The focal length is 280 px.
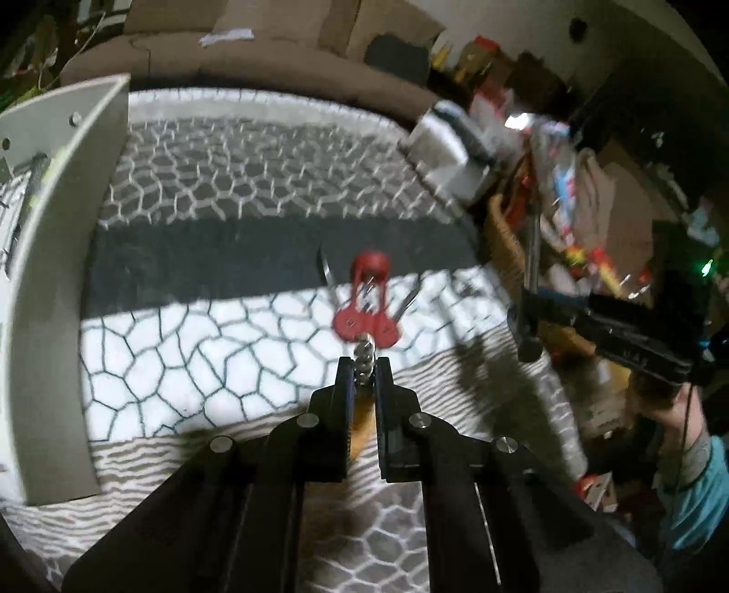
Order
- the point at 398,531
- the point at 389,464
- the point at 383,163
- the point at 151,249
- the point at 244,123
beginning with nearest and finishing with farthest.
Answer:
the point at 389,464
the point at 398,531
the point at 151,249
the point at 244,123
the point at 383,163

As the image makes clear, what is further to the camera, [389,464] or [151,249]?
[151,249]

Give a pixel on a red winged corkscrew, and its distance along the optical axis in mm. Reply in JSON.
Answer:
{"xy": [366, 309], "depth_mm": 265}

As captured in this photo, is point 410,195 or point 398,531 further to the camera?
point 410,195

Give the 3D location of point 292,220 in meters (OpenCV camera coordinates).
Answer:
(-0.076, -0.080, 0.291)

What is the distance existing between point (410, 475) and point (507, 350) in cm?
32.2

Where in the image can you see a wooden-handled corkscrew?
(363, 364)

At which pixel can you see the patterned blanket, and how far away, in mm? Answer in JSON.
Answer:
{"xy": [191, 328], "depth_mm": 185}

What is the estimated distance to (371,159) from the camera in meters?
0.442

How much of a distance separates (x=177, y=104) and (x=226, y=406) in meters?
0.491

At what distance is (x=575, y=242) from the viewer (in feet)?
1.329

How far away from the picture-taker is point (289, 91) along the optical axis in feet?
2.669

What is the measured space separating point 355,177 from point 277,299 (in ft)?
0.802

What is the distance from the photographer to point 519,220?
1.352 ft

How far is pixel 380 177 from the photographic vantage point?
419mm

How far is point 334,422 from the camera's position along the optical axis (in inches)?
3.01

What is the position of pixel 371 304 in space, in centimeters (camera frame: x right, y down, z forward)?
(0.9, 1.0, 27.5)

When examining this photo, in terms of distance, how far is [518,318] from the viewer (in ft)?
0.659

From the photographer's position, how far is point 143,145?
25.1 centimetres

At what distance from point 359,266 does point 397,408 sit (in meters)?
0.193
